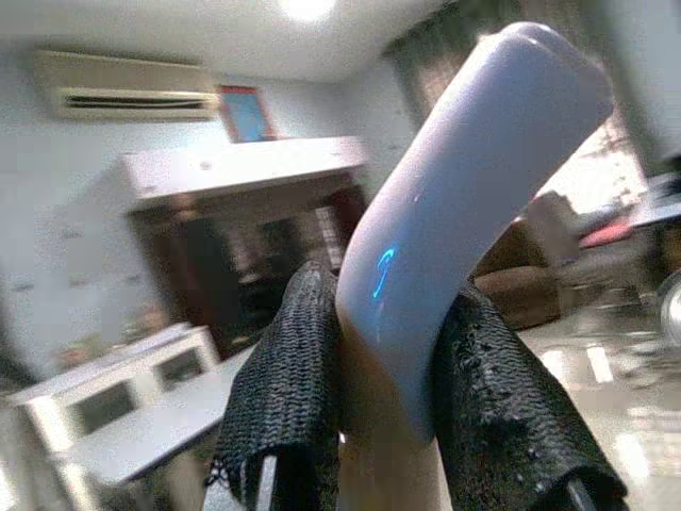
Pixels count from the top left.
Please report the distance between the lens and the broom at 467,192.
1. 69 mm
2. 106 mm
=> 1.
Please report the distance between the lens and the spot at 481,186.
1. 69 mm
2. 44 mm
=> 1.
Please report the distance between the lens and the spot at 386,409.
1. 47 mm
2. 76 mm
=> 2.
Please report the distance between the lens and the spot at 430,487.
1. 41 mm
2. 83 mm
=> 2.
Please report the distance between the lens and the spot at 478,414.
1. 27 mm
2. 40 mm
3. 85 mm
4. 58 mm
=> 4.
Please report the distance between the lens and the spot at 399,380.
1. 31 mm
2. 113 mm
3. 48 mm
4. 73 mm
=> 4.
Where along the depth axis is the spot at 445,128, counting from the camera?
1. 46 mm
2. 70 mm
=> 2.
